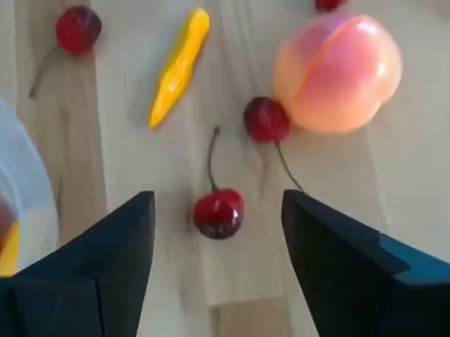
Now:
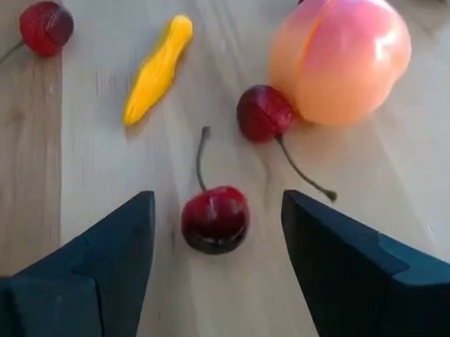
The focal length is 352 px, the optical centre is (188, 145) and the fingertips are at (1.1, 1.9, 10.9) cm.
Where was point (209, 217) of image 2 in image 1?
[215, 214]
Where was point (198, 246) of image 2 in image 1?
[206, 233]
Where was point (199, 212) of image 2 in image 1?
[207, 209]
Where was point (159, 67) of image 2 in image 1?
[178, 72]
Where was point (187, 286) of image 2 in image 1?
[199, 265]
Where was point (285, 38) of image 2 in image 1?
[287, 65]
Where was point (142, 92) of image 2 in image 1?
[164, 98]
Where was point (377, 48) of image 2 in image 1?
[364, 85]
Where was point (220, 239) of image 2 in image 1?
[222, 230]
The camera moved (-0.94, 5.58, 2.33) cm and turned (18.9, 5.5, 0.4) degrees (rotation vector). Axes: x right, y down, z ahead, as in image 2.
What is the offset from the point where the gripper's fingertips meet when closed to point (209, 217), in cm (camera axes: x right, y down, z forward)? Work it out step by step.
In image 1: (215, 214)
Lens distortion: small
With the camera's turn undone = (215, 214) rotated by (-18.9, -5.5, -0.4) degrees = (183, 348)
Shift in y = 348 − 217 = 131 px
Pixels from centre = 348 − 145 = 203 px
Depth = (focal length × move down − pixels from centre × move ahead) / shift = (352 × 5.58 − 203 × 2.33) / 131 = (1964.16 − 472.99) / 131 = 1491.17 / 131 = 11.4 cm
Right of the camera = (x − centre x) × depth / focal length = (209 − 188) × 11.4 / 352 = 0.7 cm
Down from the camera = (y − centre y) × depth / focal length = (217 − 145) × 11.4 / 352 = 2.3 cm
Offset = (right, down, depth) − fingertips = (0.7, 2.3, 11.4) − (1.1, 1.9, 10.9) = (-0.4, 0.4, 0.5) cm
Is that point where the fingertips would close? yes
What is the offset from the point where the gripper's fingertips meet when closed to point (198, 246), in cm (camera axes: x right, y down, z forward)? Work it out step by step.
In image 1: (206, 233)
Lens distortion: small
With the camera's turn undone = (206, 233) rotated by (-18.9, -5.5, -0.4) degrees = (173, 373)
Shift in y = 373 − 246 = 127 px
Pixels from centre = 373 − 145 = 228 px
Depth = (focal length × move down − pixels from centre × move ahead) / shift = (352 × 5.58 − 228 × 2.33) / 127 = (1964.16 − 531.24) / 127 = 1432.92 / 127 = 11.3 cm
Right of the camera = (x − centre x) × depth / focal length = (198 − 188) × 11.3 / 352 = 0.3 cm
Down from the camera = (y − centre y) × depth / focal length = (246 − 145) × 11.3 / 352 = 3.2 cm
Offset = (right, down, depth) − fingertips = (0.3, 3.2, 11.3) − (1.1, 1.9, 10.9) = (-0.8, 1.3, 0.4) cm
Is that point where the fingertips would close? maybe
